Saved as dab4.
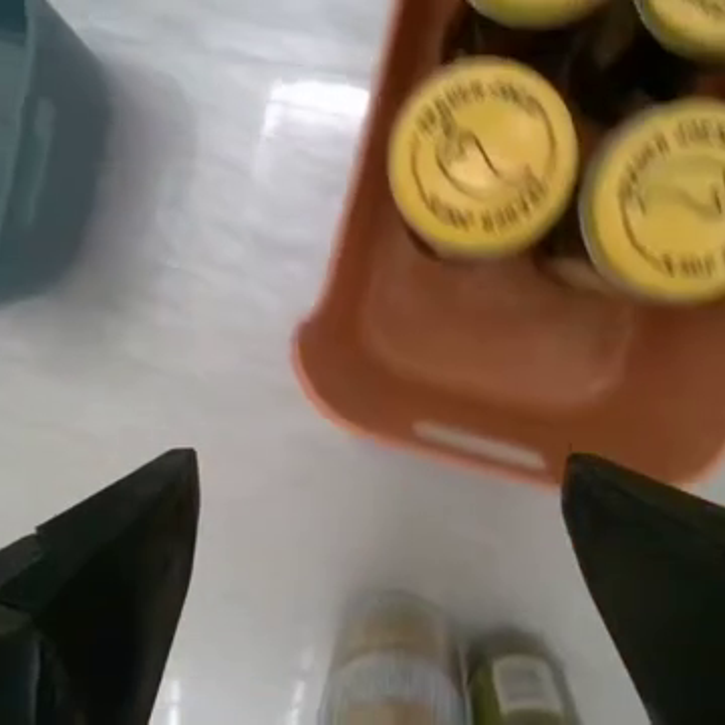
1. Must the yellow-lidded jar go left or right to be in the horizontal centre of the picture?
left
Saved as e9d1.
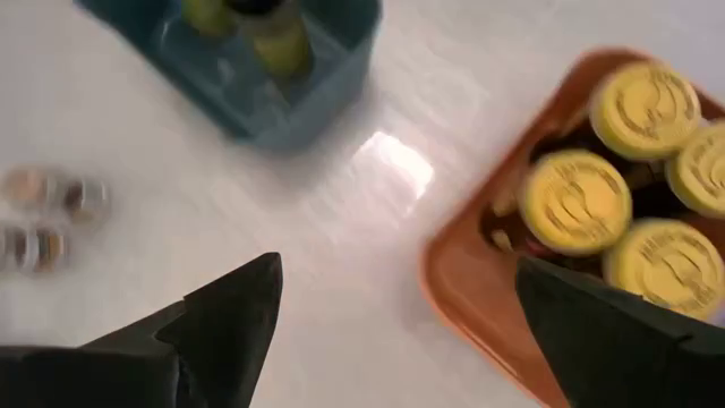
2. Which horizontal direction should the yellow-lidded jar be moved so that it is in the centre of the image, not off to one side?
left
